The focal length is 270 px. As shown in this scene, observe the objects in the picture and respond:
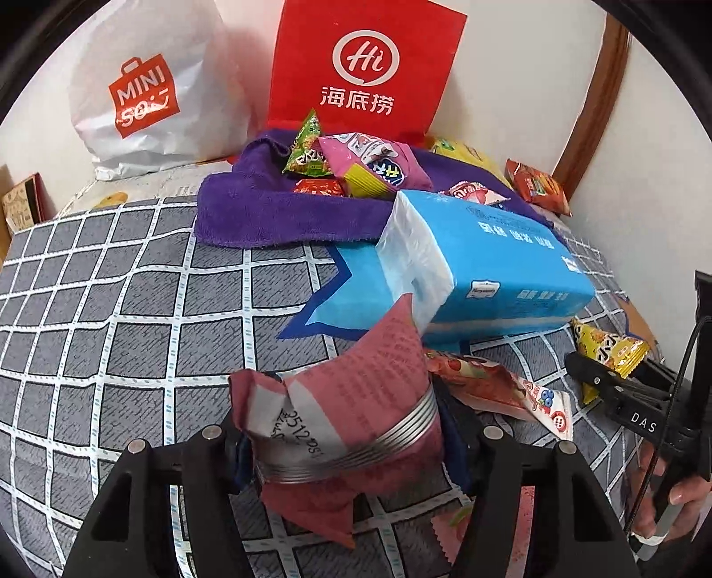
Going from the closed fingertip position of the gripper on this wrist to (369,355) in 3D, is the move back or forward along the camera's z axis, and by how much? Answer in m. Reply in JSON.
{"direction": "back", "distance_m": 0.040}

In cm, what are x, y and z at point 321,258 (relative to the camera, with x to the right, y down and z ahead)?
(-2.1, -3.4, 18.2)

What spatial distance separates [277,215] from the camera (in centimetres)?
16.5

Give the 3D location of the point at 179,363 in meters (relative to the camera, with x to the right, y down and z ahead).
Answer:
(-0.086, 0.027, 0.115)

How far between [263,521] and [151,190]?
1.012ft

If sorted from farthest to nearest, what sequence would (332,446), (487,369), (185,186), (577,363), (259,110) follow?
(259,110), (185,186), (577,363), (487,369), (332,446)

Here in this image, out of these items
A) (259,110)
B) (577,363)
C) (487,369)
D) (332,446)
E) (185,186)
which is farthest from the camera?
(259,110)

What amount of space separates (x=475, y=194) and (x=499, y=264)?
0.175m

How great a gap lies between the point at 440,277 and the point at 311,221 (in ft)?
0.309

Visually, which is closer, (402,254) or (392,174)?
(402,254)

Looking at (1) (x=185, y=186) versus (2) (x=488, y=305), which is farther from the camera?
(1) (x=185, y=186)

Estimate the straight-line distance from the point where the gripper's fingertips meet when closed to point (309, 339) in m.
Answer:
0.030

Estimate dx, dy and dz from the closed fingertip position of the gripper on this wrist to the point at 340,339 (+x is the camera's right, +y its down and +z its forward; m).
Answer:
(-0.006, -0.019, 0.014)

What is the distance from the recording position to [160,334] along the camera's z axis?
0.122 m

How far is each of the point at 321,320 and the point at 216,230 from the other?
9.9 centimetres

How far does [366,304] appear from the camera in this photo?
0.165 m

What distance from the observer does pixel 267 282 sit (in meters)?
0.160

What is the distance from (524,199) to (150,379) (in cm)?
61.7

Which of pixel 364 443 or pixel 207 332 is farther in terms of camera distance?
pixel 207 332

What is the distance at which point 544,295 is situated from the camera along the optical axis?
13.4cm

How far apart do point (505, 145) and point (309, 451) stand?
650 millimetres

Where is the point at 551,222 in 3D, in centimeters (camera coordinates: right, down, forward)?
(24.5, -10.6, 25.8)

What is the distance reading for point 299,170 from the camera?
0.812 feet

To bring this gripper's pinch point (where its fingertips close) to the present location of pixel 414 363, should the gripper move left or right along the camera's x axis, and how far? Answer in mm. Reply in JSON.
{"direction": "right", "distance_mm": 21}

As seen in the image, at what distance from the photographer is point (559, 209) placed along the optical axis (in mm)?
469

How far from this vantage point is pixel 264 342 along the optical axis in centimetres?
13.4

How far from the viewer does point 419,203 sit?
149 millimetres
